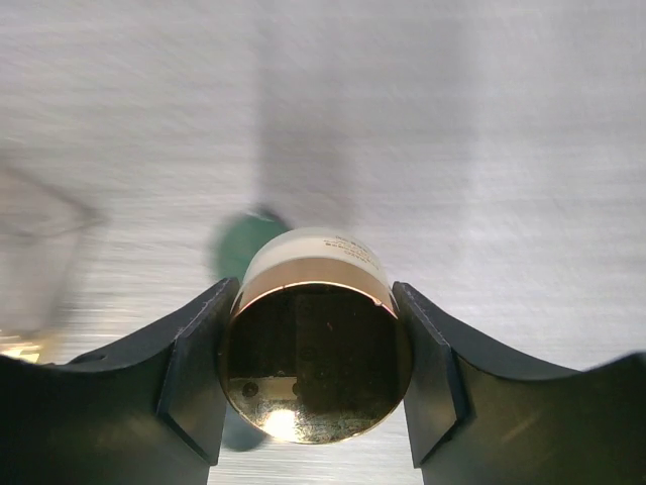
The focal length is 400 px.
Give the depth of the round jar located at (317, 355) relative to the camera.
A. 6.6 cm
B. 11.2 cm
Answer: B. 11.2 cm
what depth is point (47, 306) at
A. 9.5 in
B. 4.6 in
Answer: A. 9.5 in
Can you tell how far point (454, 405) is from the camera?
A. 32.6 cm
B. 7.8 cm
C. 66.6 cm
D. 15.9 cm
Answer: B. 7.8 cm
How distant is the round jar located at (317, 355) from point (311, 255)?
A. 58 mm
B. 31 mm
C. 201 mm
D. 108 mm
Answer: B. 31 mm
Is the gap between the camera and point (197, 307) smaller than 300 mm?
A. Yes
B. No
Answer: A. Yes
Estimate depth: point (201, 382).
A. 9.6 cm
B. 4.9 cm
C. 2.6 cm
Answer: A. 9.6 cm
